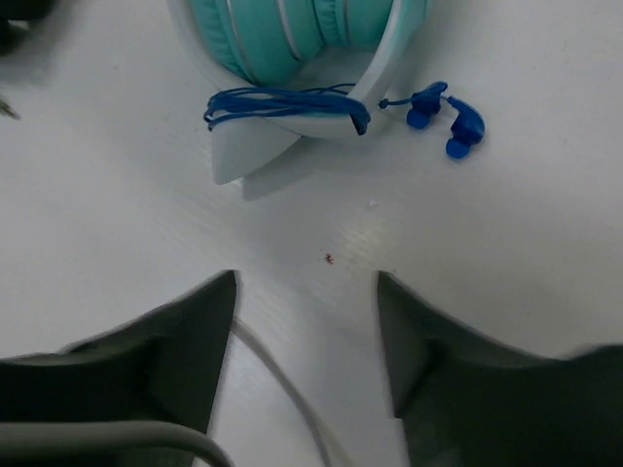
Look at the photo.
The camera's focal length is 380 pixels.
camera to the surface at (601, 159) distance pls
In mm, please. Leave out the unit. 183
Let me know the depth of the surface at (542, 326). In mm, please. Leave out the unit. 181
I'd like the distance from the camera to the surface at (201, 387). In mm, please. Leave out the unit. 102
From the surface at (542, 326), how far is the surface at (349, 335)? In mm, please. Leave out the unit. 93
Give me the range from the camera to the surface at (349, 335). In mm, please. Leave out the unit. 201
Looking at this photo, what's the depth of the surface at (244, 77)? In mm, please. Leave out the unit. 188
